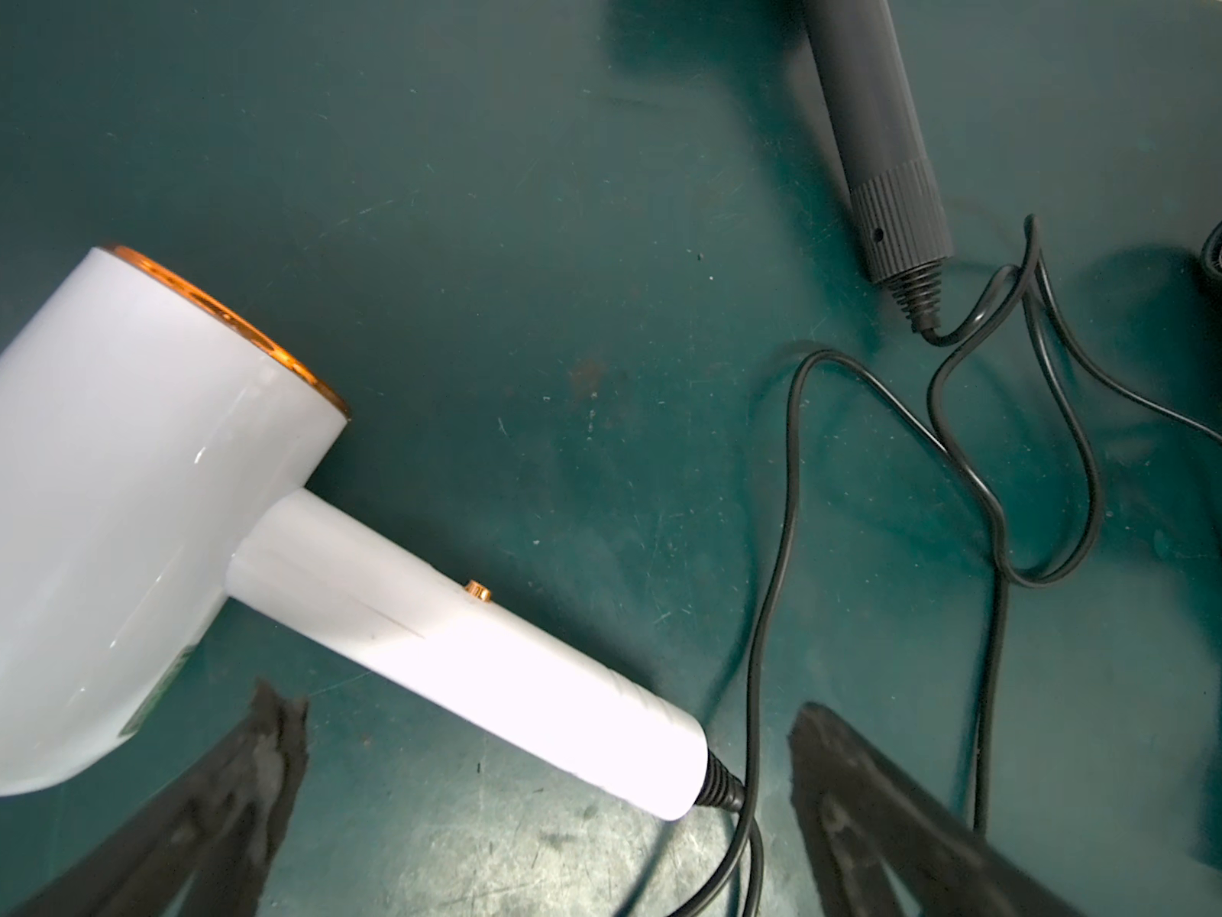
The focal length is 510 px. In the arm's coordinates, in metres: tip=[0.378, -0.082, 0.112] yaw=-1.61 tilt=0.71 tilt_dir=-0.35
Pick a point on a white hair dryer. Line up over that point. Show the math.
White hair dryer: at (80, 524)
Where the gripper would land: (490, 666)
Error right in the image ≈ -0.093 m
Error up in the image ≈ 0.036 m
Image right, in the arm's axes = (cos(yaw), sin(yaw)) = (cos(-1.61), sin(-1.61)) = (-0.039, -0.999)
Image up, in the arm's axes = (-sin(yaw), cos(yaw)) = (0.999, -0.039)
Move = error right * image right + error up * image up = -0.093 * (-0.039, -0.999) + 0.036 * (0.999, -0.039) = (0.040, 0.092) m
Goal = tip + move = (0.378, -0.082) + (0.040, 0.092) = (0.418, 0.010) m
Distance to move = sqrt(0.040^2 + 0.092^2) = 0.100 m
Lined up before moving (within 0.02 m)? 0.100 >= 0.02, so no
